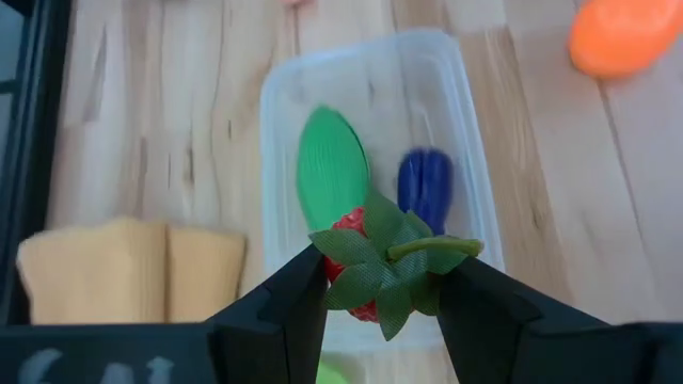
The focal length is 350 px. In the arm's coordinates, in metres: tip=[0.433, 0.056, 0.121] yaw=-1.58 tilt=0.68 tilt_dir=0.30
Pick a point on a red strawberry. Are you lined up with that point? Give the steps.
Red strawberry: pixel (362, 268)
Spot straight below the gripper: (377, 256)
Gap right in the image ≈ 0.000 m
Gap up in the image ≈ -0.006 m
Image right, in the arm's axes = (cos(yaw), sin(yaw)) = (cos(-1.58), sin(-1.58)) = (-0.009, -1.000)
Image up, in the arm's axes = (-sin(yaw), cos(yaw)) = (1.000, -0.009)
Move = gap right × image right + gap up × image up = 0.000 × (-0.009, -1.000) + (-0.006) × (1.000, -0.009) = (-0.006, 0.000) m
New position = tip + move = (0.433, 0.056) + (-0.006, 0.000) = (0.427, 0.056) m
Length of the move = √((-0.006)² + 0.000²) = 0.006 m
Lined up (within 0.02 m)? 0.006 < 0.02, so yes
